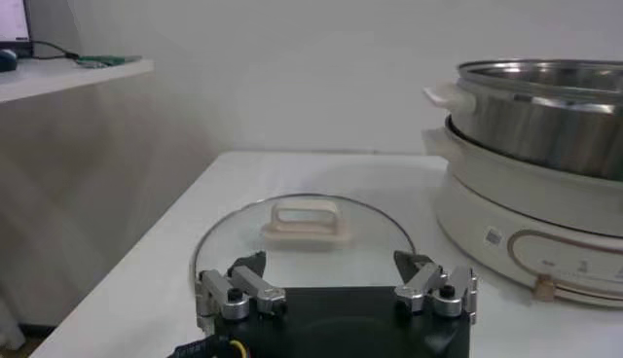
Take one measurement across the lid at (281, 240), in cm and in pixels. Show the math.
True size: about 28.9 cm
Edge pixels: (201, 240), (410, 240)
Size in pixels = 410 - 201 = 209 px
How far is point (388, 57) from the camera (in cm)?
65.1
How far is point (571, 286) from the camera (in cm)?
32.1
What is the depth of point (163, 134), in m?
0.77
